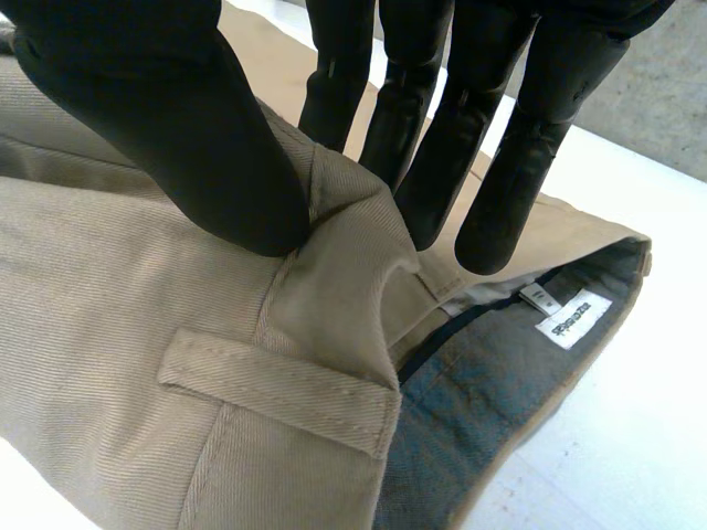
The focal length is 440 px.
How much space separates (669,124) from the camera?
53.0cm

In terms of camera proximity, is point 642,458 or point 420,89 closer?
point 420,89

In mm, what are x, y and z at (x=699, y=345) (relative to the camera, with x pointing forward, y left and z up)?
(242, -197, -47)

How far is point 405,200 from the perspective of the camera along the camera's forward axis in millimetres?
131

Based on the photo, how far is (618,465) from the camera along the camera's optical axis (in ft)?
0.543

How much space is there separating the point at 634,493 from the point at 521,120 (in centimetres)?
14.3

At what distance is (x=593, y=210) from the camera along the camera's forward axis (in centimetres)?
36.0

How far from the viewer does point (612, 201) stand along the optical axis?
1.274 ft

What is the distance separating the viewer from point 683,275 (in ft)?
0.994

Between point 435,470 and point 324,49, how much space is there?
140 millimetres

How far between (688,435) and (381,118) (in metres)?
0.189

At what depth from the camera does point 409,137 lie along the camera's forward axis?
139mm

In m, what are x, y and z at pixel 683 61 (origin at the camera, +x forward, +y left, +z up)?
(0.504, -0.389, 0.234)

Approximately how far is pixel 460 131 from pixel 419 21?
31 millimetres

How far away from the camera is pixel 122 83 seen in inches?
2.26

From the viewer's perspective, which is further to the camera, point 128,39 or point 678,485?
point 678,485

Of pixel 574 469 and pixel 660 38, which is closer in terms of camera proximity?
pixel 574 469
